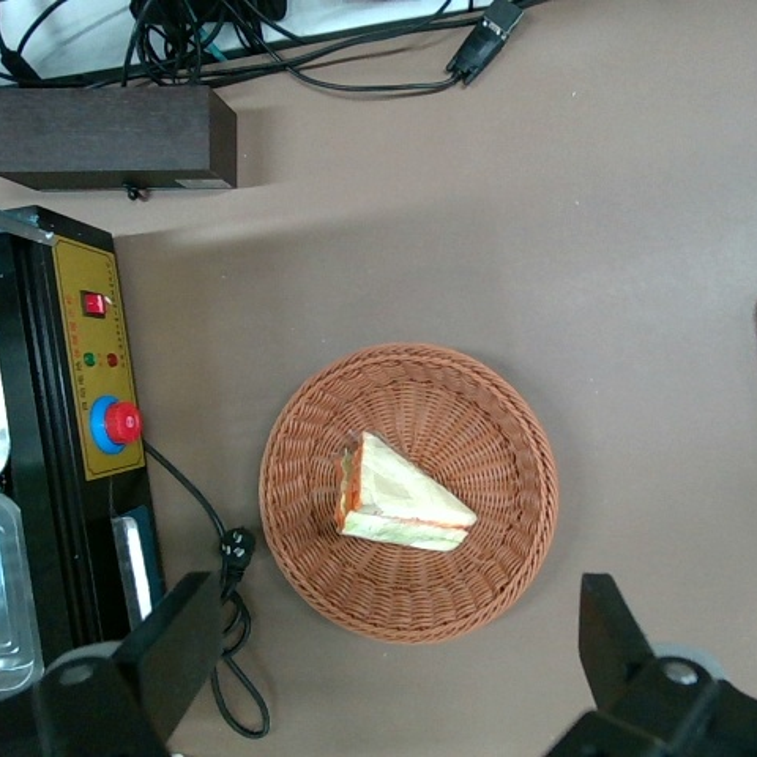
What depth does the camera see the sandwich at? Roughly is fine.
0.55 m
How far should you strafe to line up with the sandwich? Roughly is fine.
Left: 0.03 m
